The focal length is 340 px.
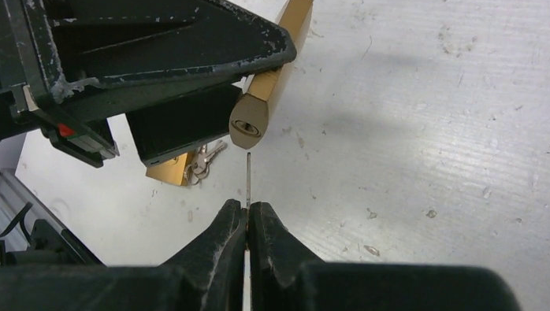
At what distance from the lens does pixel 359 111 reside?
0.836 ft

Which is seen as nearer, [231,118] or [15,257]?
[231,118]

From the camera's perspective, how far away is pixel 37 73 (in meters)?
0.092

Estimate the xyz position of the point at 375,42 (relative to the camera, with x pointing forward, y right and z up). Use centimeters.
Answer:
(25.7, 7.3, 8.3)

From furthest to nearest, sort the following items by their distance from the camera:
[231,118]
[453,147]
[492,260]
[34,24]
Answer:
[453,147] > [492,260] > [231,118] > [34,24]

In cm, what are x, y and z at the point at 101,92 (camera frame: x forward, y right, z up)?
(10.0, -5.2, 1.9)

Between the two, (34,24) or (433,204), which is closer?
(34,24)

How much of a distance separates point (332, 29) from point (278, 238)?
8.76 inches

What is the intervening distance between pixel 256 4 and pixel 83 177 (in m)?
0.318

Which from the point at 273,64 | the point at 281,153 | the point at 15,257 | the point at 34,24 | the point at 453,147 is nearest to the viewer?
the point at 34,24

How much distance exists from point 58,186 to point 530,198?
537 mm

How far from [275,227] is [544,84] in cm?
18.6

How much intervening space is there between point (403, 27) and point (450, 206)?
0.127 metres

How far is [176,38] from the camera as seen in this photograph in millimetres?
120

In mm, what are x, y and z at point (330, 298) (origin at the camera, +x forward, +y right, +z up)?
(33, 5, -14)

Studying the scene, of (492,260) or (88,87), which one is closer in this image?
(88,87)

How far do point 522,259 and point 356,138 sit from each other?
0.391 ft

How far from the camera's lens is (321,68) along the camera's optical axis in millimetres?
278

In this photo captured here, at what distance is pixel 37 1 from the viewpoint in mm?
96

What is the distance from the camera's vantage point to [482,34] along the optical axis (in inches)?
8.70

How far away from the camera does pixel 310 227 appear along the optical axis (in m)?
0.260

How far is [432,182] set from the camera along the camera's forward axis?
0.221 metres

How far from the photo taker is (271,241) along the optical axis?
97 mm
